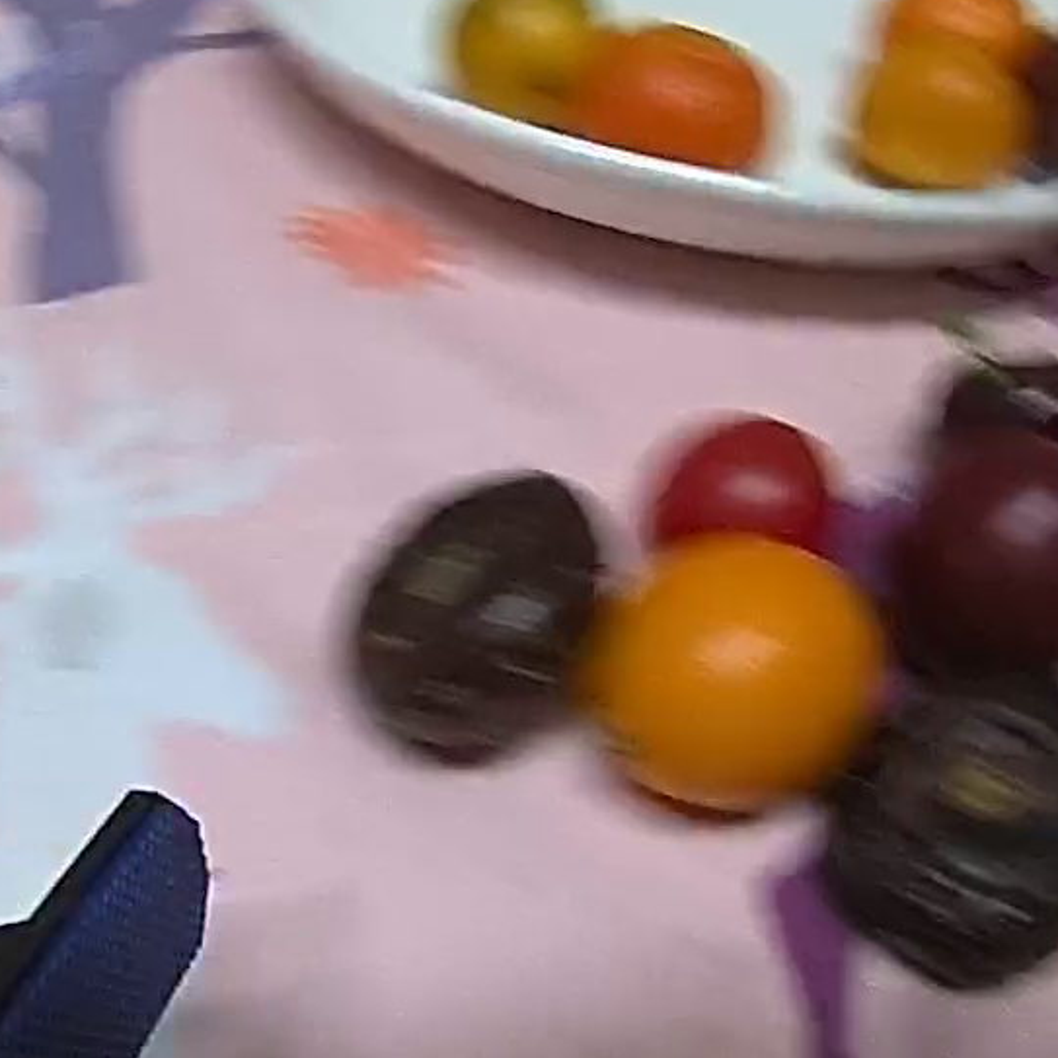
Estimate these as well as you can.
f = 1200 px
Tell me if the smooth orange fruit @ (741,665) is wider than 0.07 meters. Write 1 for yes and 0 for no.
0
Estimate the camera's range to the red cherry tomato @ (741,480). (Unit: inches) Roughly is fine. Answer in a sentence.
Seen from the camera, the red cherry tomato @ (741,480) lies at a depth of 7 inches.
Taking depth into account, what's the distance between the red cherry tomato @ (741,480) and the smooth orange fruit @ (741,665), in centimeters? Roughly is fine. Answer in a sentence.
A string stretched from the red cherry tomato @ (741,480) to the smooth orange fruit @ (741,665) would measure 4 centimeters.
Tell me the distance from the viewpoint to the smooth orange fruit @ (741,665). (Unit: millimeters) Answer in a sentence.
In this image, the depth of the smooth orange fruit @ (741,665) is roughly 151 millimeters.
